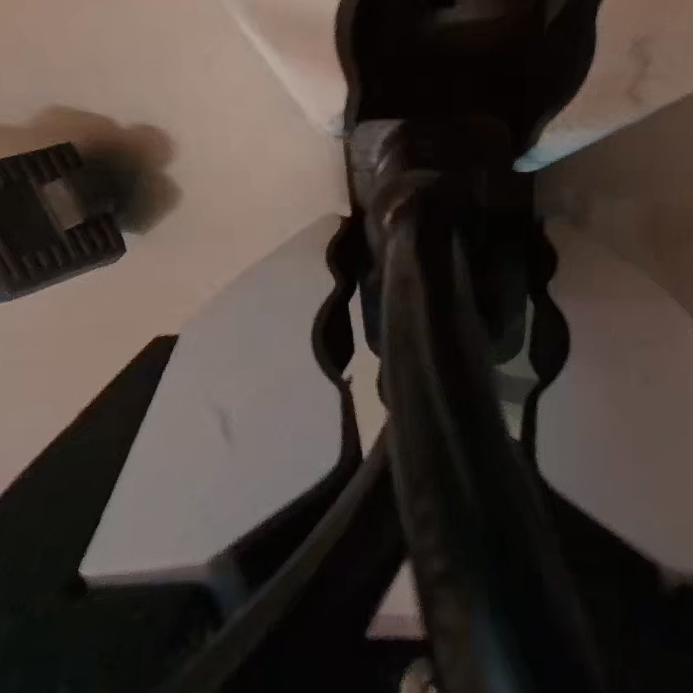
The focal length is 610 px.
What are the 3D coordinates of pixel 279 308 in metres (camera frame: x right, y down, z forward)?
(-0.009, -0.007, 0.100)

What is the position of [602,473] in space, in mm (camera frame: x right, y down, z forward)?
(31, 14, 70)

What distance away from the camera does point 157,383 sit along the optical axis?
0.090 metres

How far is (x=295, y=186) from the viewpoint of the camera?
0.153 m

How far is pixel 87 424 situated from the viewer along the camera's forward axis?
0.281 ft

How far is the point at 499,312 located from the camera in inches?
4.62

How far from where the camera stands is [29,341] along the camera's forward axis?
203mm

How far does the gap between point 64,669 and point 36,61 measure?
0.438 feet

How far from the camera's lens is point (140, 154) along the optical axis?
15.6cm

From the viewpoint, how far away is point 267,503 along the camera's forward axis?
7.3cm

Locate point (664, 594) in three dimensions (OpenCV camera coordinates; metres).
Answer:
(0.033, 0.025, 0.061)

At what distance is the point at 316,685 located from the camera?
0.054m

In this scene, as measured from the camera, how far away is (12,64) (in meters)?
0.147
